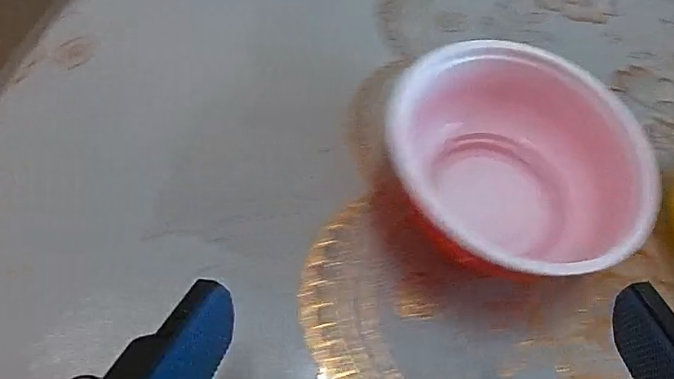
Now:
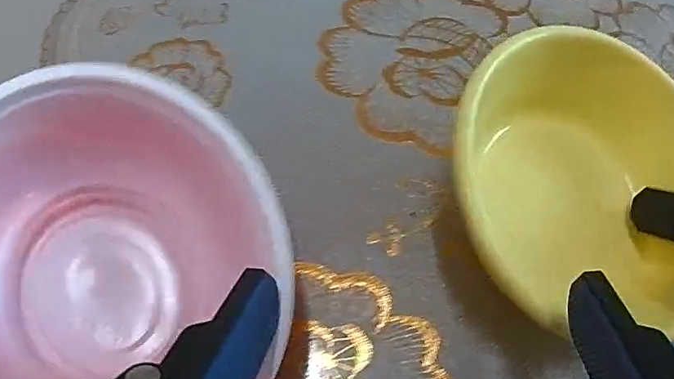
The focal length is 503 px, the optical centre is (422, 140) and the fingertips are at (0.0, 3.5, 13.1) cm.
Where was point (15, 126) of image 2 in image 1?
[472, 70]
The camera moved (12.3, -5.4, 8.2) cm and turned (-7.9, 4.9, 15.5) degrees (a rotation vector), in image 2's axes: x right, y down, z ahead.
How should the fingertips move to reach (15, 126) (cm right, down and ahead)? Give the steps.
Match in image 1: (472, 70)
Lens distortion: too large to triangulate
Estimated depth ~ 12.4 cm
Right of the camera ~ -13.3 cm
Down from the camera ~ -0.5 cm
From the fingertips = (right, down, depth) - fingertips = (-13.3, -0.5, 12.4) - (0.0, 3.5, 13.1) = (-13.3, -4.0, -0.7) cm
Between the fingers? no
